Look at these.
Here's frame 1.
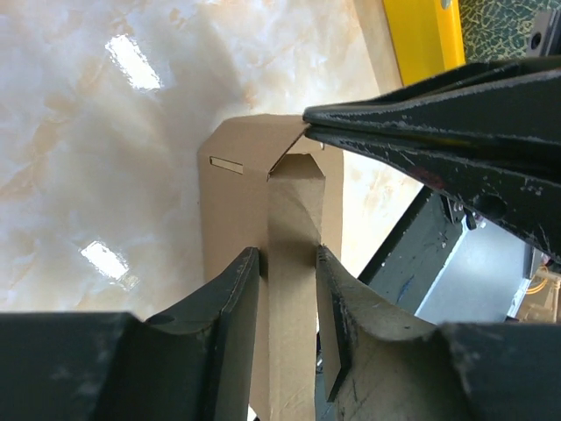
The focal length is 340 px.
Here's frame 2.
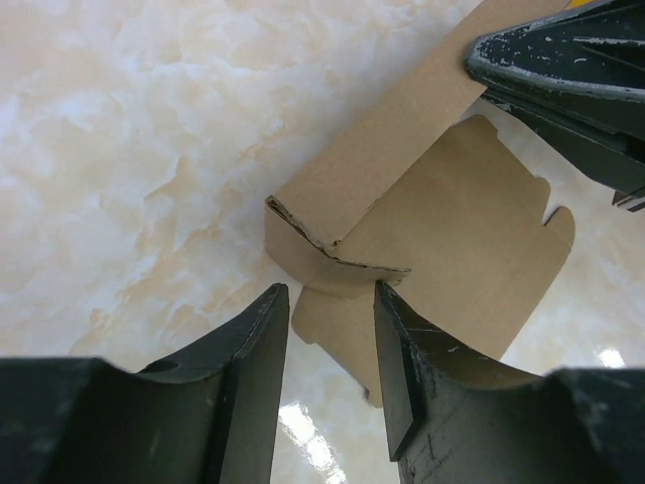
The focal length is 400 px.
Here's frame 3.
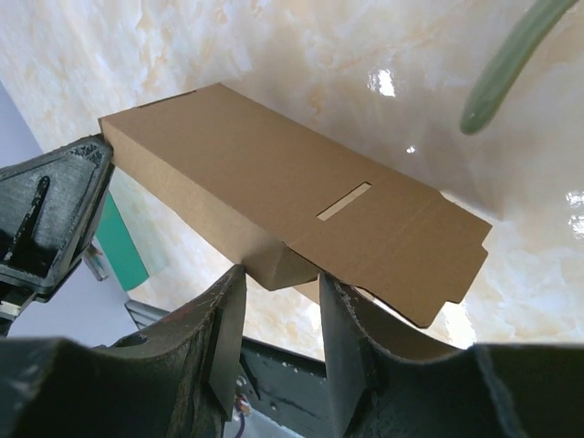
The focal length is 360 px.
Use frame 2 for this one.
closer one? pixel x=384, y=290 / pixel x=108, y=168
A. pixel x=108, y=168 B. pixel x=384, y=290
B

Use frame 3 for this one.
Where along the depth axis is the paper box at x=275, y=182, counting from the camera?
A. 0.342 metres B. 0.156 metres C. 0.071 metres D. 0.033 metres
B

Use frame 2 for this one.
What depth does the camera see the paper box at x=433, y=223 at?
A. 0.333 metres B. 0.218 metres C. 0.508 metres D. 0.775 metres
B

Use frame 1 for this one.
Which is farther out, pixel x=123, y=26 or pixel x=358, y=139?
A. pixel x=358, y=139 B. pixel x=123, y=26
B

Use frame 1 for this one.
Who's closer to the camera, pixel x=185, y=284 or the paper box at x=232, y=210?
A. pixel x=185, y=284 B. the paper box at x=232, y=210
B

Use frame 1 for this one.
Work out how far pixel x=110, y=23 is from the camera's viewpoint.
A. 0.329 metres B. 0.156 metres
B

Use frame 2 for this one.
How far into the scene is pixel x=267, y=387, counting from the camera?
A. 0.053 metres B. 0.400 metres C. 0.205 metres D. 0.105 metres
D

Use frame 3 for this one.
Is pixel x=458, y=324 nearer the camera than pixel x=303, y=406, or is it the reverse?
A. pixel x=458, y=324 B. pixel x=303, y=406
A

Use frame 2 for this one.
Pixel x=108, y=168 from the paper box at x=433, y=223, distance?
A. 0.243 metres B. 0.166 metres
B

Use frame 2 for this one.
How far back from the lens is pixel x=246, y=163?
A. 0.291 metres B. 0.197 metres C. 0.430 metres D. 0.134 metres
B

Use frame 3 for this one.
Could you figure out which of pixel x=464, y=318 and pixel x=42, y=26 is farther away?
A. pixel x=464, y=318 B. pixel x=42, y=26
B

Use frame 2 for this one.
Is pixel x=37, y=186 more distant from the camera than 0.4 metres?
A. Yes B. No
B

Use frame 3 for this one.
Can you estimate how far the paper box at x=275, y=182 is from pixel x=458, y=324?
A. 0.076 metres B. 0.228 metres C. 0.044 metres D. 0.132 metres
D

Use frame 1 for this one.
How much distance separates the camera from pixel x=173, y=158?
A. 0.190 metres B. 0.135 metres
A

